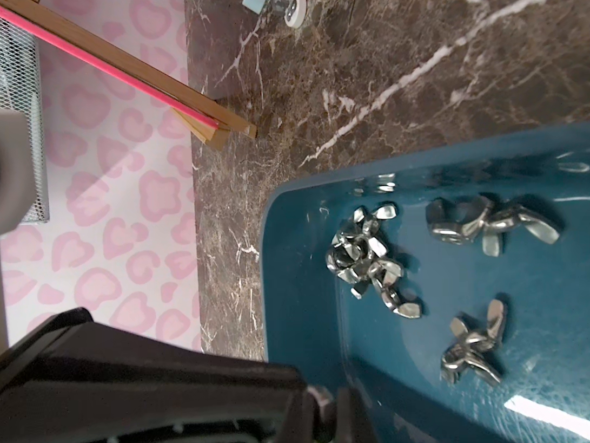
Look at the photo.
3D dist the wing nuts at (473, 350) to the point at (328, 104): 19.3cm
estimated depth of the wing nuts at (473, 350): 17.9cm
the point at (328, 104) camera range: 28.8cm
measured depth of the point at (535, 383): 15.9cm
